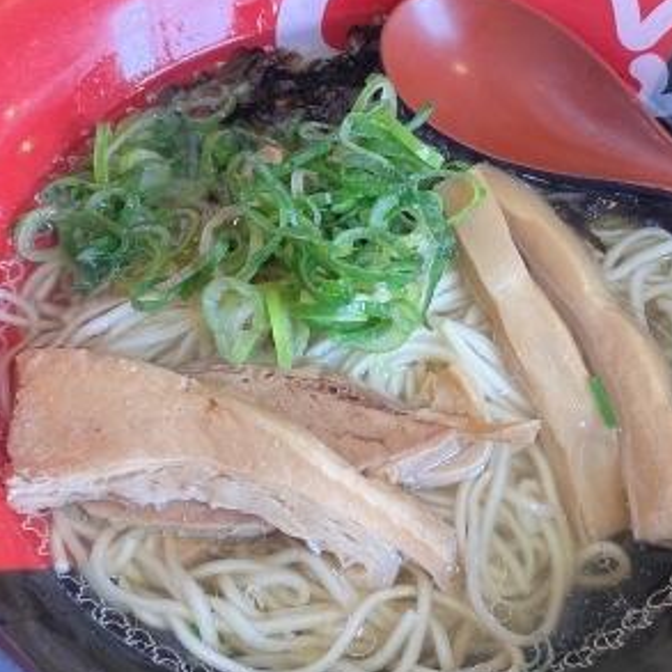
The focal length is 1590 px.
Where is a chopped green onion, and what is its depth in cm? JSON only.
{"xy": [280, 228], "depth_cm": 29.7}
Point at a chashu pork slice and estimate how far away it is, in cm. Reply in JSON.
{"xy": [202, 459], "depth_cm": 28.6}
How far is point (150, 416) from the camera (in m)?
0.289
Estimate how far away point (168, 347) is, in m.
0.318
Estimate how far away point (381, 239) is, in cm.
30.2
